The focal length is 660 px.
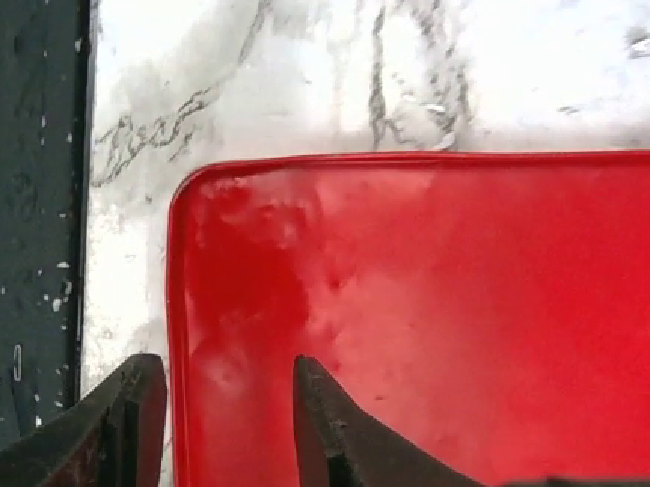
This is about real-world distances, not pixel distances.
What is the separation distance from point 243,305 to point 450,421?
0.245 feet

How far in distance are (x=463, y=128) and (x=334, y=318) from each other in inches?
2.57

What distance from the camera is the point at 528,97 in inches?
7.55

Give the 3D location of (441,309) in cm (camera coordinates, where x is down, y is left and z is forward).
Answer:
(2.0, -3.4, 19.9)

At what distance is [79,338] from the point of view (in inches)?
7.55

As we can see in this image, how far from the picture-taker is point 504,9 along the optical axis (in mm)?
186

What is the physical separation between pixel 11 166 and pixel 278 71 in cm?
8.0

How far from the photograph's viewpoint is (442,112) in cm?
19.0

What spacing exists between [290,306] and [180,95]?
0.223ft

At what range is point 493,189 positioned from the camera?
19.3 centimetres

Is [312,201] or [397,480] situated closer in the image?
[397,480]

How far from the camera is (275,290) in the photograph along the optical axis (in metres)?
0.192

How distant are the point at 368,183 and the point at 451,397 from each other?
7.2 cm

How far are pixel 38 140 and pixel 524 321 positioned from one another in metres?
0.152

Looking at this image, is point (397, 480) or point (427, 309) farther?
point (427, 309)

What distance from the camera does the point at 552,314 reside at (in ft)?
0.668

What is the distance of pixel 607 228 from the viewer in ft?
0.655

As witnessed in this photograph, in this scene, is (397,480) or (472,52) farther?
(472,52)

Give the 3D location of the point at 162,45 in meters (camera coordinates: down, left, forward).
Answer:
(-0.053, 0.044, 0.177)

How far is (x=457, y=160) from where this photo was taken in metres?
0.191

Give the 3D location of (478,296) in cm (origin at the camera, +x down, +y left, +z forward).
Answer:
(1.6, -4.5, 20.0)

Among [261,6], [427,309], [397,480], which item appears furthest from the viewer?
[427,309]

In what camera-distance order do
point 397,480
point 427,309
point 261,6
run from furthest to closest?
point 427,309 > point 261,6 > point 397,480
